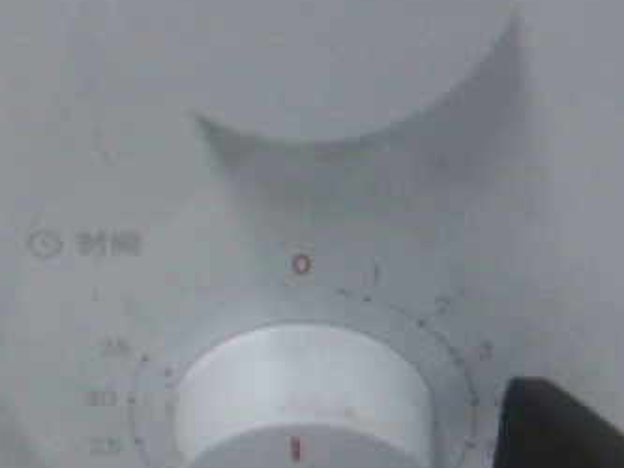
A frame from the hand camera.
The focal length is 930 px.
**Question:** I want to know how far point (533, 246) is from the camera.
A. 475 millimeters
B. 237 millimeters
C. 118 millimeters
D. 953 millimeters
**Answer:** C

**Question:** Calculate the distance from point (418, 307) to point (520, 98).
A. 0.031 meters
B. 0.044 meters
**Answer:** A

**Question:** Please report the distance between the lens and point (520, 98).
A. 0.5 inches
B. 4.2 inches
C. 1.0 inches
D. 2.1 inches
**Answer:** B

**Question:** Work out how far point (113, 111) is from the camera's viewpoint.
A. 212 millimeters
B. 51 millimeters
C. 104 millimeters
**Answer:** C

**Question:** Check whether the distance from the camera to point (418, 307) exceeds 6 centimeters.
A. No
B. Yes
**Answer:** B

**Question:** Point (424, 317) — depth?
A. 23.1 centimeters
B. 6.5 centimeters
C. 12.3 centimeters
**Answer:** C

